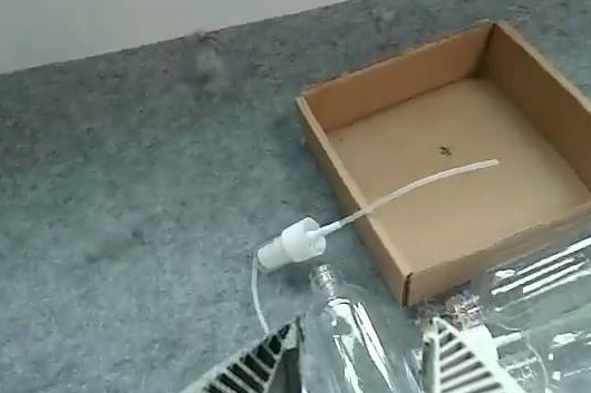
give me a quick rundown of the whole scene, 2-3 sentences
A shallow, open brown box sits on a grey textured surface, with a small dark mark on its inside bottom. A white pump top lies next to it with its thin tube reaching over the box edge. Clear bottles lie near the bottom of the view, by the two ribbed gripper fingers.
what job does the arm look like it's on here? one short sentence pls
It looks like it's handling clear bottles and spray pump parts, maybe to assemble or pack them.
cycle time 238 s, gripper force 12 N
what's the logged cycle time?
238 s
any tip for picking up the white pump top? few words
Grip the white body, not the tube.
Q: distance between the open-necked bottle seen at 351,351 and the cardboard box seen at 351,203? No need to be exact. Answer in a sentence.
They're about 8 centimeters apart.
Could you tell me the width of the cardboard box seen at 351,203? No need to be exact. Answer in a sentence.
It's about 16 centimeters across.
